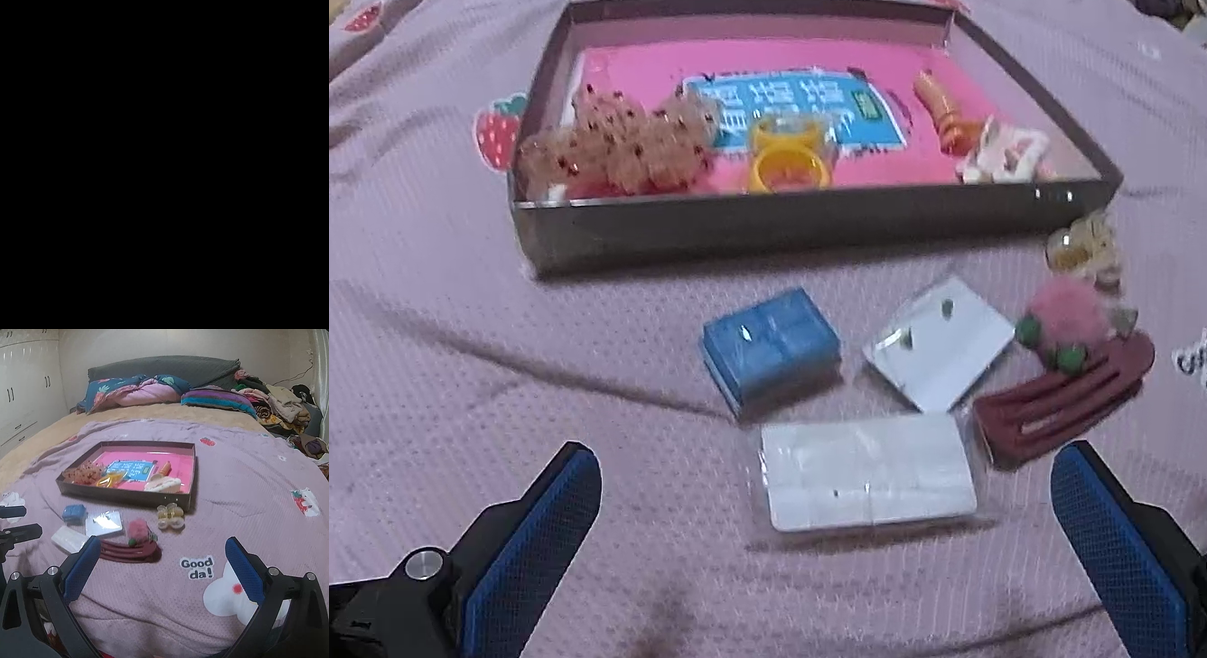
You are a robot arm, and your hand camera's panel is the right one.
### Measure the width of the white card at (941, 342) from the image. (in centimetres)
approximately 4.2 cm

### Report the point-to-point distance between the blue case at (772, 345) and the dark red hair clip at (1062, 399). (in centimetres)
approximately 12.7 cm

